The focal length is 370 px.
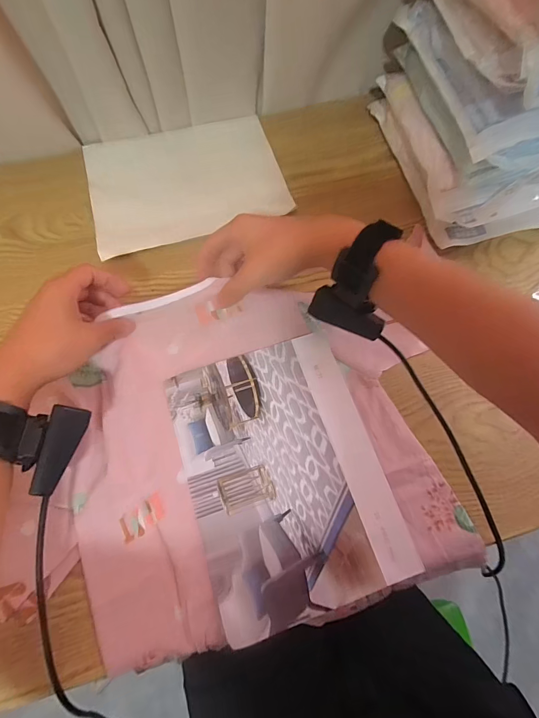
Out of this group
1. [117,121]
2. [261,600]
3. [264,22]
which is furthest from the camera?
[117,121]

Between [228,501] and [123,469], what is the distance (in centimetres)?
10.1

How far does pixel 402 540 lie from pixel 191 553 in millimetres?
189

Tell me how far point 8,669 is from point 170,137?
61.5 cm

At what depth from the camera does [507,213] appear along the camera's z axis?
40.6 centimetres

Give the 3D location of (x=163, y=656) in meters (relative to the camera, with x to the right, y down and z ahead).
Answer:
(-0.087, 0.245, 0.302)

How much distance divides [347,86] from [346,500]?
1.921 ft

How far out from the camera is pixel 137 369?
14.61 inches

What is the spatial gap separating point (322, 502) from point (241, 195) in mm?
388

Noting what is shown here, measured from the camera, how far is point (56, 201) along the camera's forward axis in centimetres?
49.0

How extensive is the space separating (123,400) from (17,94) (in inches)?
14.91

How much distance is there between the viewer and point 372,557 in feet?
1.07

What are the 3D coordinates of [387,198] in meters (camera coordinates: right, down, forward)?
(0.151, -0.206, 0.471)

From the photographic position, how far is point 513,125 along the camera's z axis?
337 mm

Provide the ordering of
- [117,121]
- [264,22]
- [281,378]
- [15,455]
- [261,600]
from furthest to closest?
[117,121], [264,22], [281,378], [261,600], [15,455]

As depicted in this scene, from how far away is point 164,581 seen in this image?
315 millimetres

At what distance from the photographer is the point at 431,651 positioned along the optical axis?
16.30 inches

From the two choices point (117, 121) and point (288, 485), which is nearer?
point (288, 485)

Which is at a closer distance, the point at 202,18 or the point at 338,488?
the point at 338,488

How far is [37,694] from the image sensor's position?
0.30 meters

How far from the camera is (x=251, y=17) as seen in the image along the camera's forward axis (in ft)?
1.39

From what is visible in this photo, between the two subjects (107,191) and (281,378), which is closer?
(281,378)

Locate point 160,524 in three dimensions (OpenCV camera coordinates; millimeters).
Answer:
(-98, 149, 330)
